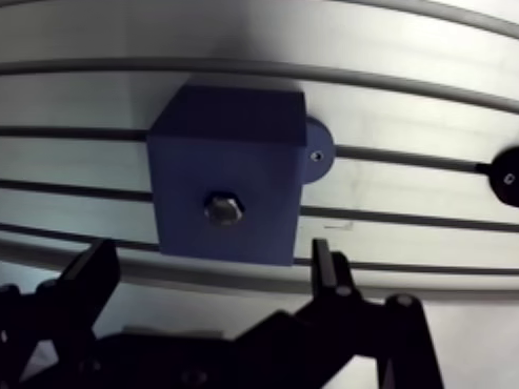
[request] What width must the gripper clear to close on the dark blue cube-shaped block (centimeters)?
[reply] Close to 7.2 centimetres.
